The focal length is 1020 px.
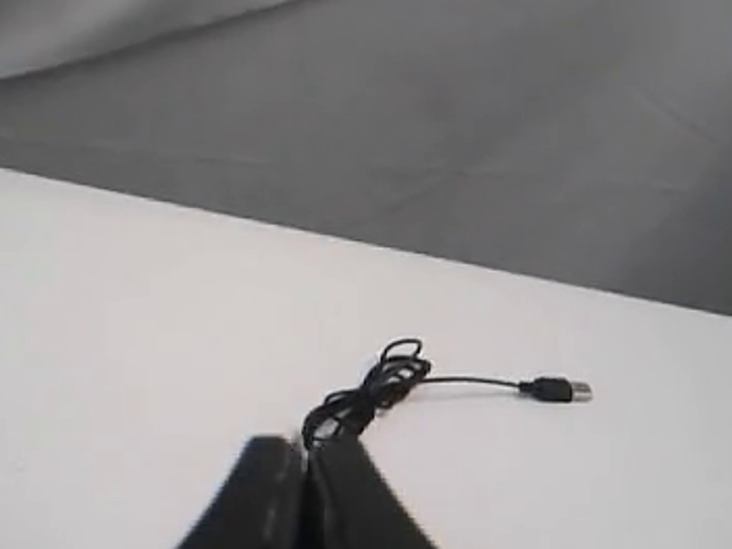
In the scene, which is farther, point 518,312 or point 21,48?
point 21,48

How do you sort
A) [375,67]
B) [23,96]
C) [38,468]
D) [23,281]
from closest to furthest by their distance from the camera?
[38,468] → [23,281] → [375,67] → [23,96]

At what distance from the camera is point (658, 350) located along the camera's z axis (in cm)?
64.9

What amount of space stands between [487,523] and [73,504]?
0.644 ft

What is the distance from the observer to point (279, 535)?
0.295ft

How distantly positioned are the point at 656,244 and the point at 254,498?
3.552ft

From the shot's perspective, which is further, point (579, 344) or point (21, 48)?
point (21, 48)

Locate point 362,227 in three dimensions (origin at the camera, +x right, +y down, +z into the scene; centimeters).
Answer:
(-0.4, -5.5, 120.3)

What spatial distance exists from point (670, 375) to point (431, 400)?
15.3 centimetres

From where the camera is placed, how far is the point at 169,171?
3.976ft

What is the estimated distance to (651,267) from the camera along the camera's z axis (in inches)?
45.11

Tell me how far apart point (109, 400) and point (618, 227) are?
2.385 ft

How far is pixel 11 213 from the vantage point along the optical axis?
2.327 feet

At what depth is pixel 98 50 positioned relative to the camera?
1.132 m

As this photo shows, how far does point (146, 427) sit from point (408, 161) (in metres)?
0.674

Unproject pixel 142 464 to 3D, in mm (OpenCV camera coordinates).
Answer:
(-110, 94, 499)

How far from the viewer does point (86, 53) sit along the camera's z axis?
113.7 centimetres

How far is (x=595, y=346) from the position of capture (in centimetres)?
64.5

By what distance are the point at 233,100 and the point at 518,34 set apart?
321 millimetres

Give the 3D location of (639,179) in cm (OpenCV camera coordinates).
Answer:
(28.4, -9.9, 109.7)

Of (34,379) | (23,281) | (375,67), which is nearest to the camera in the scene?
(34,379)

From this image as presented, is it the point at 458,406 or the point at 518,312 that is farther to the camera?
the point at 518,312

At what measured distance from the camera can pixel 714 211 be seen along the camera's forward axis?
1.094 meters
